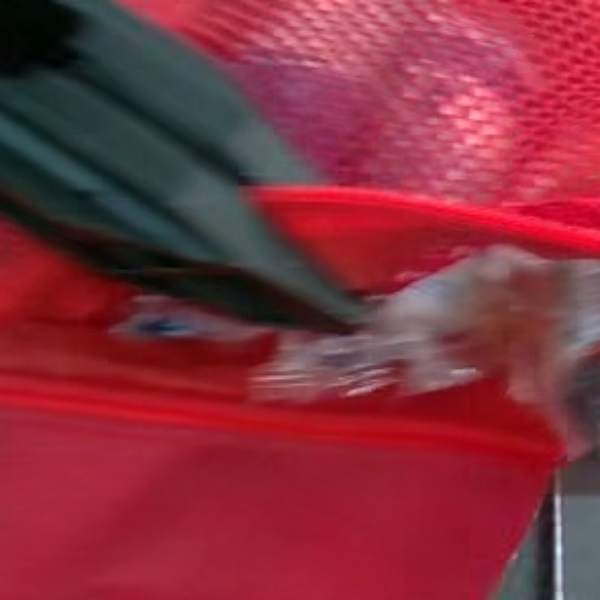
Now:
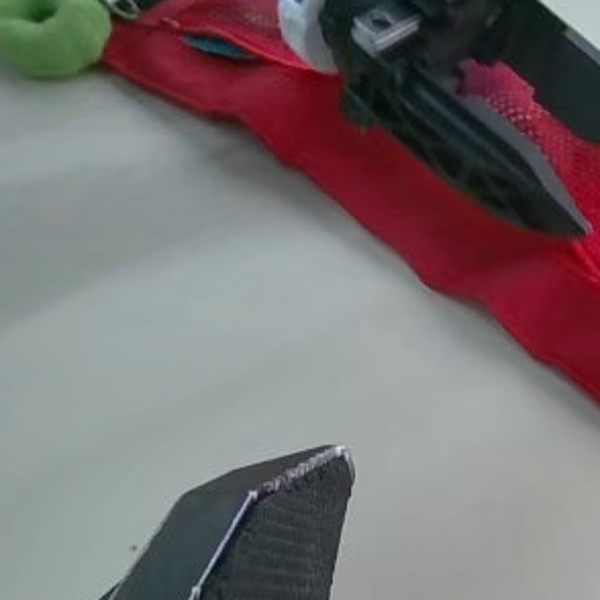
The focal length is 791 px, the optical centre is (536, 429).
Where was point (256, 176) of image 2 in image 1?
out of view
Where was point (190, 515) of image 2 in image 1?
on the gripper
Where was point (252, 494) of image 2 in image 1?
on the gripper
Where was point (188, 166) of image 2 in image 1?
out of view
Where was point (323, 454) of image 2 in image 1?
on the gripper
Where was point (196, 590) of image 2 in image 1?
on the gripper
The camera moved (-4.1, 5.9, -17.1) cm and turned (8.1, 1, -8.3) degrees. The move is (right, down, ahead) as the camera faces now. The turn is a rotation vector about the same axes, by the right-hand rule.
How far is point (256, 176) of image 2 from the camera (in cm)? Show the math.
Same point in image 1: out of view, so can't triangulate
Estimated depth ≈ 34.8 cm
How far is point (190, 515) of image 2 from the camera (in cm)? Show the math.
Same point in image 1: it moves with the camera, so can't triangulate
Estimated depth ≈ 7.3 cm
